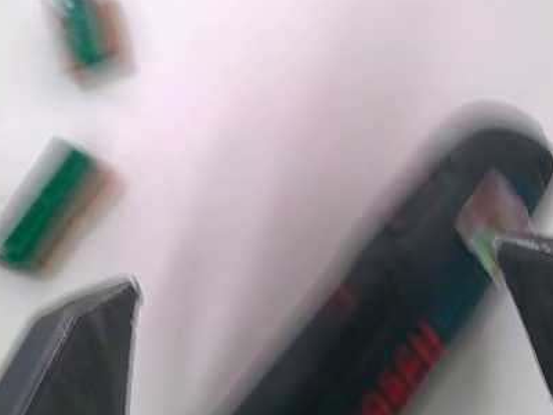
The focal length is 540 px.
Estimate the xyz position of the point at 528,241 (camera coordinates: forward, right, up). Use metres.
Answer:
(0.093, 0.044, -0.006)

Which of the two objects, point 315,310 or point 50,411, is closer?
point 50,411

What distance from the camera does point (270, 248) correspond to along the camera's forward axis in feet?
0.587

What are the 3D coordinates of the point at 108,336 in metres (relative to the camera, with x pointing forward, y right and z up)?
(0.087, -0.028, -0.021)

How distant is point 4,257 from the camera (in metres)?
0.180

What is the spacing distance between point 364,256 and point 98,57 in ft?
0.454

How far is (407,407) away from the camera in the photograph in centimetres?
13.3

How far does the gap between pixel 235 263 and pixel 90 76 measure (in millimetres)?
103

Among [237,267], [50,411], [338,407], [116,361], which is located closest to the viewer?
[50,411]

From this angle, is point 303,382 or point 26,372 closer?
point 26,372

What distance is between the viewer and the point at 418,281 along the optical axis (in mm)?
138

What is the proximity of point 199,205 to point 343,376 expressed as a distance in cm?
8.4

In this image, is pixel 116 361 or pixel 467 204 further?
pixel 467 204

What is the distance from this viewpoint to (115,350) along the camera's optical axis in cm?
8.9

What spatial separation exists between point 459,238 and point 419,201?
1.4cm

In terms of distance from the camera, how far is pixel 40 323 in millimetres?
79

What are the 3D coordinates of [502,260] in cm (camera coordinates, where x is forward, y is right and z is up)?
(10.5, 4.4, -1.0)

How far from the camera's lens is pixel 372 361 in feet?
0.431

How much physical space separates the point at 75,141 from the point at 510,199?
6.05 inches

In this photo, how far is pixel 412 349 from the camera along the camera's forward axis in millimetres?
134

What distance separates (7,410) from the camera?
2.40 inches

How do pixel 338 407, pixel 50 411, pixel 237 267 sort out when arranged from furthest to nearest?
1. pixel 237 267
2. pixel 338 407
3. pixel 50 411

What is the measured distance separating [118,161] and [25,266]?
0.162 ft
